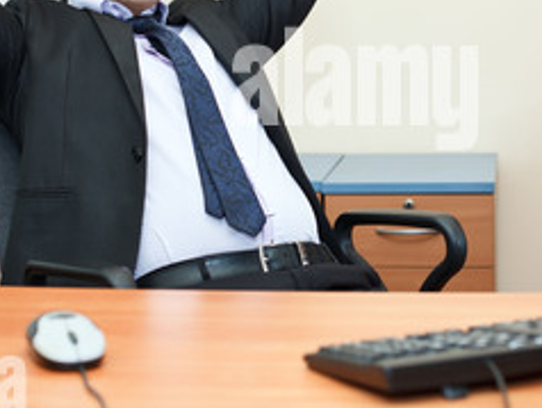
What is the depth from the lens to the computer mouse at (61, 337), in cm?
105.3
